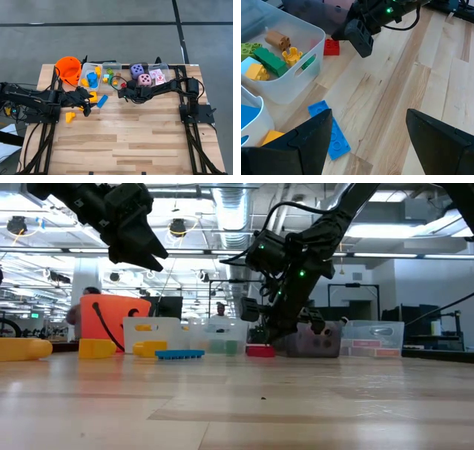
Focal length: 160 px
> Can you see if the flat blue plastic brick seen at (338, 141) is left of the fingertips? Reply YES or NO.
YES
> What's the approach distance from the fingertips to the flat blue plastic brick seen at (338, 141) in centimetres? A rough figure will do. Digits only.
11
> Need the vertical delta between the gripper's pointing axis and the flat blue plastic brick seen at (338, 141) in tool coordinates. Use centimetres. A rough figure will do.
11 down
